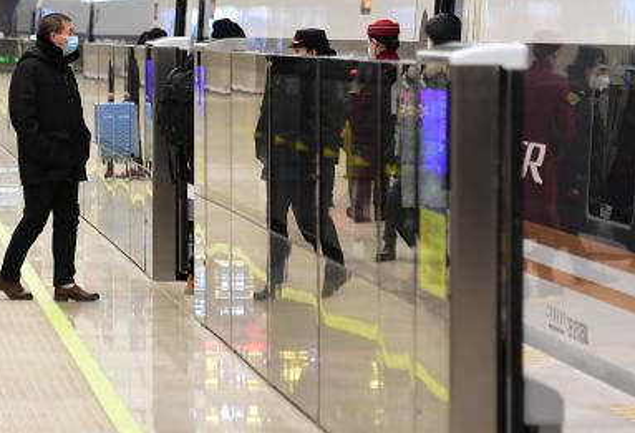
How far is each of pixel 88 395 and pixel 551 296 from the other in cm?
293

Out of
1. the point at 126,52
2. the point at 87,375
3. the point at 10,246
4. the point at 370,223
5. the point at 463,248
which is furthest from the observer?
the point at 126,52

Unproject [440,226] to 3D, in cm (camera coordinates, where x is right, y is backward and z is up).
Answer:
(41, -656, -3)

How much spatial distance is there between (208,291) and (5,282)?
1793mm

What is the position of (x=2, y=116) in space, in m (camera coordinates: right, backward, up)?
(-4.53, -28.30, 1.43)

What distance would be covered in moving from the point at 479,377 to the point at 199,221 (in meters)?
5.22

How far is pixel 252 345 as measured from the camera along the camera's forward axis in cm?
991

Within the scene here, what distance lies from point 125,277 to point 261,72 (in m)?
4.27

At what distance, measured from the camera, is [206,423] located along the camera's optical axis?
27.5ft

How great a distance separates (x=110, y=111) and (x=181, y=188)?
2.79 meters

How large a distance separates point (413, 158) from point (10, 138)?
64.4 feet

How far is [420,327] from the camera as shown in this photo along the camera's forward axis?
683 centimetres

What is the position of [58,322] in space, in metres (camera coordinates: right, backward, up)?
(-1.49, -11.36, -0.61)

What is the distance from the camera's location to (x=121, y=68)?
15.3 meters

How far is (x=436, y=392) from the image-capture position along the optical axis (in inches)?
258

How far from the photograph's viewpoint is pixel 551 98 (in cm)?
1146

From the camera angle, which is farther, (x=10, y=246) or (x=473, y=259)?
(x=10, y=246)

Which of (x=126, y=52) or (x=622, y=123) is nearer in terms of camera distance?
(x=622, y=123)

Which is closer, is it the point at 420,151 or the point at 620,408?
the point at 420,151

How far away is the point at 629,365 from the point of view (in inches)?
378

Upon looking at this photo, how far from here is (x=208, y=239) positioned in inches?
439

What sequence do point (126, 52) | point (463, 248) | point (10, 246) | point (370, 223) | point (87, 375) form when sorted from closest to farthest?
point (463, 248) < point (370, 223) < point (87, 375) < point (10, 246) < point (126, 52)

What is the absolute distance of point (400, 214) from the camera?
7181 mm
